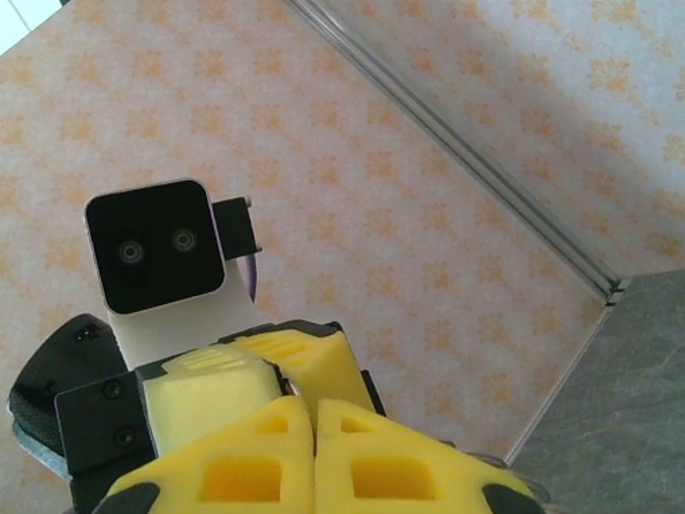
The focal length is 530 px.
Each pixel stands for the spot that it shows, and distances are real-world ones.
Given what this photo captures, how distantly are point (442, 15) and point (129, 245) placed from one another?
0.641 metres

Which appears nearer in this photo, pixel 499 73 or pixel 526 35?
pixel 526 35

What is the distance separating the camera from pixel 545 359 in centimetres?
86.9

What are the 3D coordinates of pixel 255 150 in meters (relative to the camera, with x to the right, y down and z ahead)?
(-0.136, -0.166, 0.804)

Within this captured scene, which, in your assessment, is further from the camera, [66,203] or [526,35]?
[66,203]

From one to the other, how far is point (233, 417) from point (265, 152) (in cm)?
73.7

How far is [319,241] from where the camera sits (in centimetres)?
80.9

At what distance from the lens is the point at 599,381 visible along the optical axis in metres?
0.708

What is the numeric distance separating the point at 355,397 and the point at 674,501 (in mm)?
525

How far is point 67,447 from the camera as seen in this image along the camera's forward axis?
156mm

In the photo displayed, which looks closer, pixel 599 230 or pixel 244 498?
pixel 244 498

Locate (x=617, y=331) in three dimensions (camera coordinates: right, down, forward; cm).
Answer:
(38.3, 10.4, 75.6)

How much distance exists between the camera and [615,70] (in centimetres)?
58.4

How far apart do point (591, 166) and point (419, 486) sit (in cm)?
75.1

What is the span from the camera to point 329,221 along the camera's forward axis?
32.16 inches

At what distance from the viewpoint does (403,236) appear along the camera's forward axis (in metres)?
0.841

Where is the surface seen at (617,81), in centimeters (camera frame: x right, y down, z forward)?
(31.0, -19.9, 59.4)

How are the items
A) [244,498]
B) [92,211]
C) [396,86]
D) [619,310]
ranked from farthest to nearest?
[396,86], [619,310], [92,211], [244,498]

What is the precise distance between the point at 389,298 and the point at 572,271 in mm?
325

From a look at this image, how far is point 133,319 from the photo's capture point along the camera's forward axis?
0.578 feet

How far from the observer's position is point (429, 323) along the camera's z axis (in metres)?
0.833

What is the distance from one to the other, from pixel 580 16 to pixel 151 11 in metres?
0.619

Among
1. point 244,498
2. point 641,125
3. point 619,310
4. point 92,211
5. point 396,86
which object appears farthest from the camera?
point 396,86
